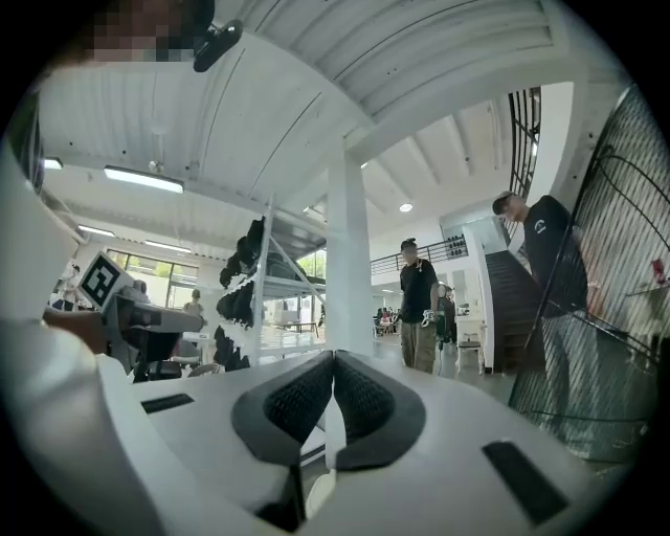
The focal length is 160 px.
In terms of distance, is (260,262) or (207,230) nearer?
(260,262)

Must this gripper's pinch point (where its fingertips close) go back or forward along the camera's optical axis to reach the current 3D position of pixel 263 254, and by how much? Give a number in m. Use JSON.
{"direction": "forward", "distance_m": 0.736}

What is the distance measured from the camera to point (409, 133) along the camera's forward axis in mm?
1007

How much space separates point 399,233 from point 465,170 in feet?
12.879

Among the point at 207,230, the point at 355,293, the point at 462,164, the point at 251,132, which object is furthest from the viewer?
the point at 462,164

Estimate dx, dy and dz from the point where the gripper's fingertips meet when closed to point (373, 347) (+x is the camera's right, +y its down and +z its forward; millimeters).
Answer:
(268, 471, 895)

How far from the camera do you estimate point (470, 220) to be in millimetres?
4951

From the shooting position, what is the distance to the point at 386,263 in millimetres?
7285

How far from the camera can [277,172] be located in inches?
67.41

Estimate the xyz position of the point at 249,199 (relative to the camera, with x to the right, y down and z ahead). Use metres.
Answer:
(-1.293, -1.080, 2.100)

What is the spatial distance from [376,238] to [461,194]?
173.89 inches

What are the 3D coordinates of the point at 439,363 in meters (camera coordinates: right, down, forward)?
(1.845, 1.654, 2.253)

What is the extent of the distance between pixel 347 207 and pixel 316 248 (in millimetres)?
546

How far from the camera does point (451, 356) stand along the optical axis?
99.30 inches

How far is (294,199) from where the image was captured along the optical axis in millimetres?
1876

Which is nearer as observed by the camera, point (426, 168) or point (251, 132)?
point (251, 132)

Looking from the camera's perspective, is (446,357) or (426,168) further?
(426,168)

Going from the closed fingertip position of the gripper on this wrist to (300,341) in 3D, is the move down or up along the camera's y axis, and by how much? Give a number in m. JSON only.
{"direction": "down", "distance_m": 0.465}

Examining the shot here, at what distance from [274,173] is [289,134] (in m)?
0.577

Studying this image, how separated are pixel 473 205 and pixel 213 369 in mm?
8392

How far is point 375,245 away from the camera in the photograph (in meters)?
7.966

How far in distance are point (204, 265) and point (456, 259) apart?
897.5 cm

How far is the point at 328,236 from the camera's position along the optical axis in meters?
1.164

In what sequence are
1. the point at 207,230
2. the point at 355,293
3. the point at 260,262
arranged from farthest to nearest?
the point at 207,230 → the point at 355,293 → the point at 260,262

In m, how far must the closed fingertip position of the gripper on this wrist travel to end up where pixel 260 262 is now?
0.845

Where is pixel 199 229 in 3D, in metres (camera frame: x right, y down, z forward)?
(-3.064, -0.924, 2.856)

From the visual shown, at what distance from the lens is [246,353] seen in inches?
30.63
